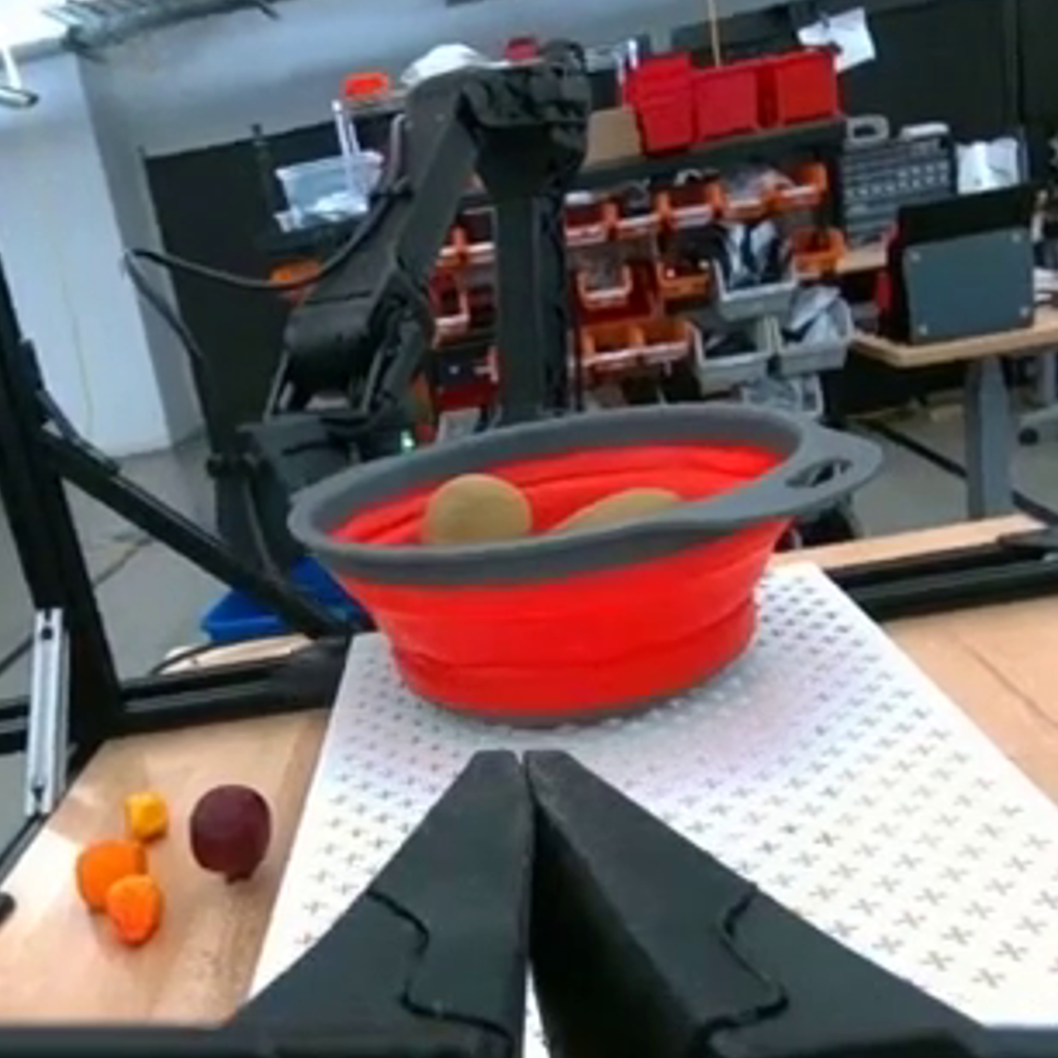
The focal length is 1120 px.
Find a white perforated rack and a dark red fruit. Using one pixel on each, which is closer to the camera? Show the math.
White perforated rack: pixel (810, 765), depth ≈ 34.4 cm
Dark red fruit: pixel (229, 834), depth ≈ 59.8 cm
Depths: 34.4 < 59.8
Answer: white perforated rack
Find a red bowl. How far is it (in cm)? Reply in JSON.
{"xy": [551, 630], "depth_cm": 36.5}
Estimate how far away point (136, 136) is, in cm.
556.4
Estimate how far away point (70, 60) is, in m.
5.531
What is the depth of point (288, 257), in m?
3.102
